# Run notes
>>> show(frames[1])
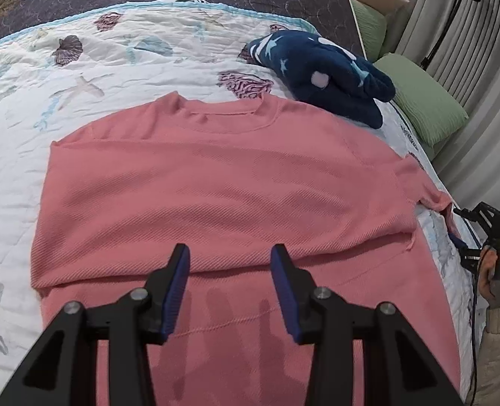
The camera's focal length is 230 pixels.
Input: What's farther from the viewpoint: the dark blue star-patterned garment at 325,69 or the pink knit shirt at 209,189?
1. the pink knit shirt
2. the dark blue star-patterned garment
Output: 2
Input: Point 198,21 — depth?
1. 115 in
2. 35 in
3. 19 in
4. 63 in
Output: 3
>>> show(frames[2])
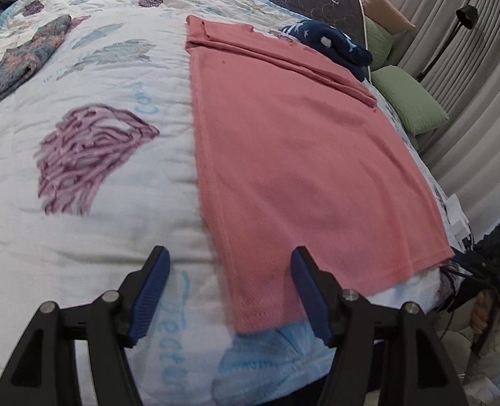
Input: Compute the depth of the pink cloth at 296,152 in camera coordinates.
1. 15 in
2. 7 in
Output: 2
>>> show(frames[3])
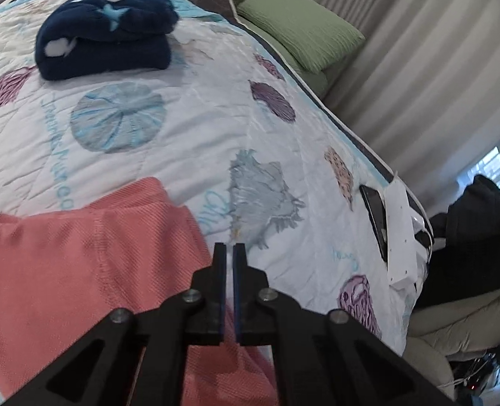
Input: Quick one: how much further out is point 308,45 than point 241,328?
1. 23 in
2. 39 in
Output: 1
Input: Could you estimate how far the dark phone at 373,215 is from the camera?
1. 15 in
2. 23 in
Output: 1
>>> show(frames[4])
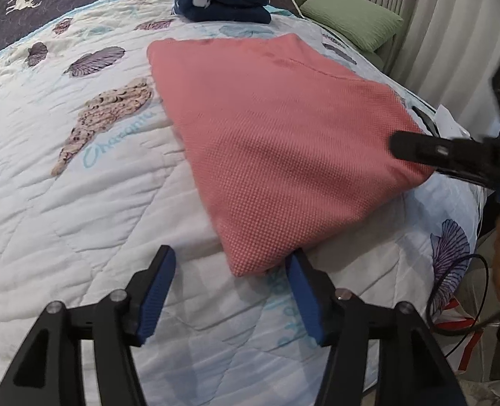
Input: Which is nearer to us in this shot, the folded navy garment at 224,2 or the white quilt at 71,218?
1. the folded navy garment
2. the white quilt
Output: 2
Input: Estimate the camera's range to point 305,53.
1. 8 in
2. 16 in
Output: 1
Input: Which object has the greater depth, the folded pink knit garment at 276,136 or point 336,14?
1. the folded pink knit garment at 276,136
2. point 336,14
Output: 2
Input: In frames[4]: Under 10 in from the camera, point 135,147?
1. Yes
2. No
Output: 1
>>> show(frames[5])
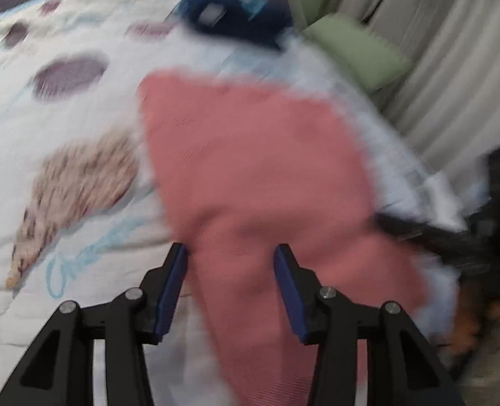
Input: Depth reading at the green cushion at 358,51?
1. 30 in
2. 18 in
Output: 1
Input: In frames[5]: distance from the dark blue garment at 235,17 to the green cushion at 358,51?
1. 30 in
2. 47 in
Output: 1
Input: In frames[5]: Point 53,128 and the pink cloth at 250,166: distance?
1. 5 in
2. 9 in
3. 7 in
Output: 3
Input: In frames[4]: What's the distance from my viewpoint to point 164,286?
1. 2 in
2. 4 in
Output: 2
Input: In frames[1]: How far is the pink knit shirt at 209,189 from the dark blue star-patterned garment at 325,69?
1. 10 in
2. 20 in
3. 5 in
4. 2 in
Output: 1
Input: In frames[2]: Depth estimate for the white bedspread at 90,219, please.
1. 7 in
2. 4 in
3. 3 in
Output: 2
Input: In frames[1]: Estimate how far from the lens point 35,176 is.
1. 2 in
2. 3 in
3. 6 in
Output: 3
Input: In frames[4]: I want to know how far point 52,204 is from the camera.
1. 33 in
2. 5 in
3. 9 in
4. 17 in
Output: 2
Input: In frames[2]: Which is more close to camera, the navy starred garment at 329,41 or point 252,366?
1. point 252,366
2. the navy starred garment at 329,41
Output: 1
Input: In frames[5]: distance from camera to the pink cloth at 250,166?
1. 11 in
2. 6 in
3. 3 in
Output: 2
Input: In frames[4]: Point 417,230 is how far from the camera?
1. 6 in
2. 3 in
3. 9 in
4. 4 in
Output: 1
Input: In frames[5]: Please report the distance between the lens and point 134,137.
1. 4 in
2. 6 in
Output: 2
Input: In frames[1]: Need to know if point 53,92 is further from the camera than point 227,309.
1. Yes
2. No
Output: 1
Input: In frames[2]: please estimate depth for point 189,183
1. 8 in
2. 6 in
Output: 2
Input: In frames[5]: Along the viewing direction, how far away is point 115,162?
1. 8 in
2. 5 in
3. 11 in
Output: 2
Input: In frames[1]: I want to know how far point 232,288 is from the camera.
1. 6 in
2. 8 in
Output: 1
